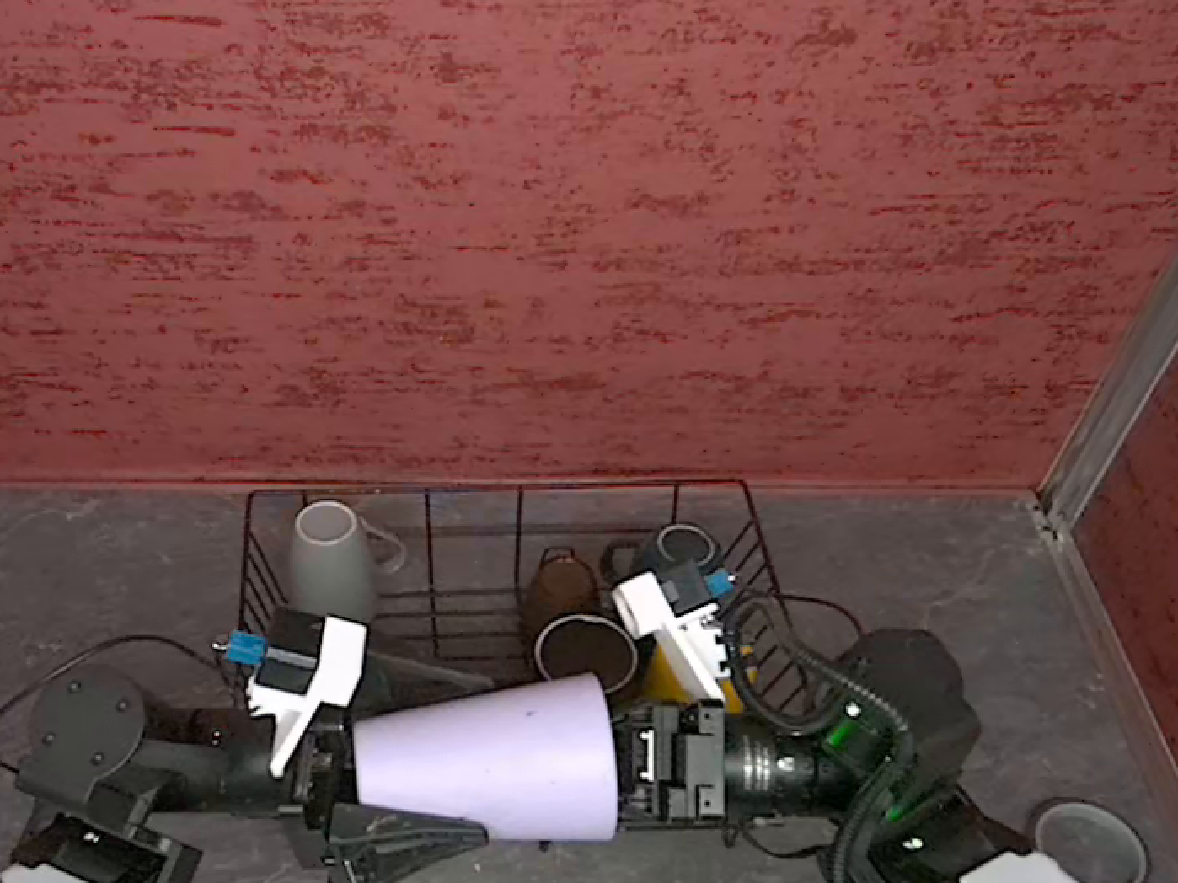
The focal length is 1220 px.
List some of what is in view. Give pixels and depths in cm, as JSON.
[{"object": "olive green glass cup", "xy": [562, 580], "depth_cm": 104.0}]
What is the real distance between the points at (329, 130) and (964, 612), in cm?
72.7
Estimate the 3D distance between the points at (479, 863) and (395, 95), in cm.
60.4
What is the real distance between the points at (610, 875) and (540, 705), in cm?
39.5
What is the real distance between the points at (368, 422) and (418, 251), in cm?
20.8
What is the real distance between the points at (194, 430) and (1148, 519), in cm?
92.2
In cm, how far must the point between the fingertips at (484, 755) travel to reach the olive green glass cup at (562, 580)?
41.7
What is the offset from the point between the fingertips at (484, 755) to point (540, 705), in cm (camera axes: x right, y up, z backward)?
2.8, 2.8, 2.0
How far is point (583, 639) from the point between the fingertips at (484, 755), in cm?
34.2
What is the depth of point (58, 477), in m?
1.280
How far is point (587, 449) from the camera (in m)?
1.237
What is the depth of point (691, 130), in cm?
96.7
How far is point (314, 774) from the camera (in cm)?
62.3
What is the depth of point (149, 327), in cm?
112.0
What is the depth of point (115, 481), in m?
1.263
